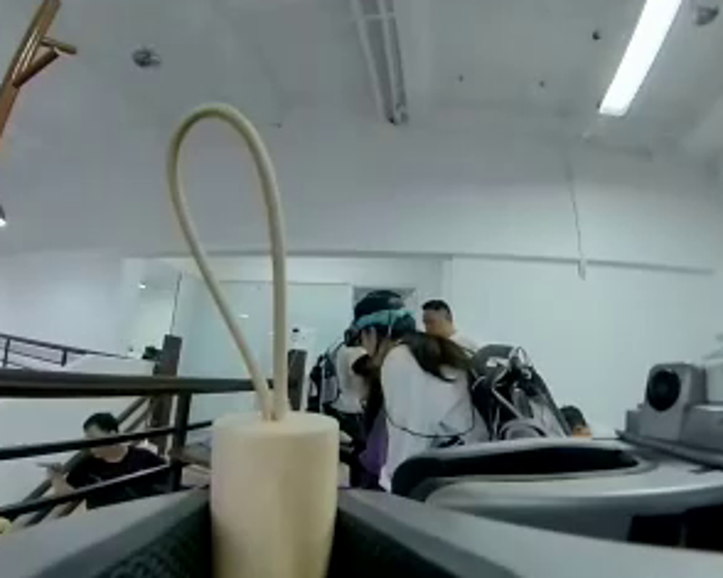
the spot at (399, 362) camera range = 1.1 m.
the spot at (478, 360)/the spot at (559, 166) closer to camera = The spot at (478, 360).
the spot at (170, 72) range from camera = 2.9 m.
the spot at (584, 129) camera distance = 3.0 m.
the spot at (338, 18) camera distance = 2.4 m.
